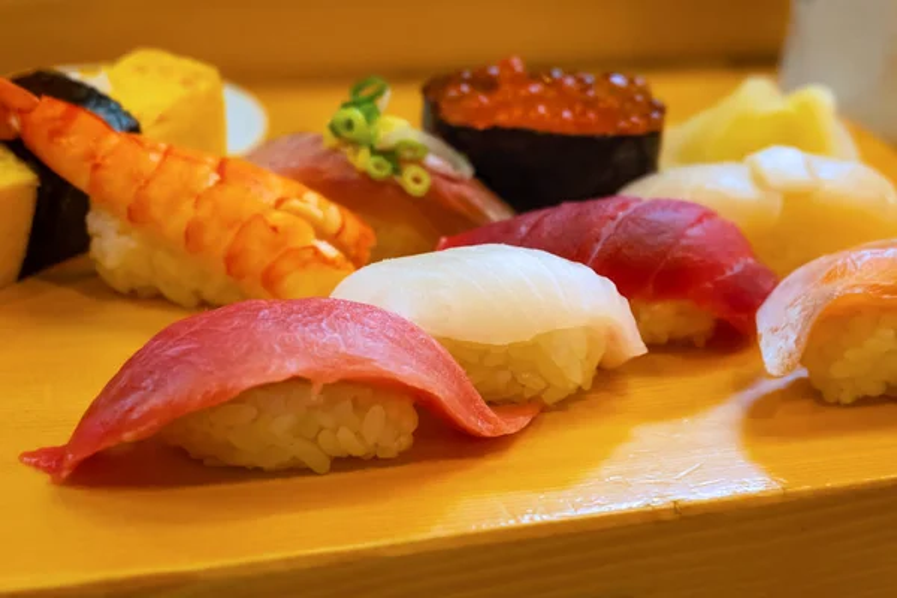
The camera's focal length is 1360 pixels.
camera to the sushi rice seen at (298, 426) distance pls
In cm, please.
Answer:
around 20.9 cm
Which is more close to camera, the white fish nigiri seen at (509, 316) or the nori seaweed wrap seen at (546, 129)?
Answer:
the white fish nigiri
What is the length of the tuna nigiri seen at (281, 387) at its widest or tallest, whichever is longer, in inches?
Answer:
around 3.1 in
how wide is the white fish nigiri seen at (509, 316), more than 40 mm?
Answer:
no
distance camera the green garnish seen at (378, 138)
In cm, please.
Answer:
around 27.6 cm
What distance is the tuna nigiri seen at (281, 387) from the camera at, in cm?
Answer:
around 20.8 cm
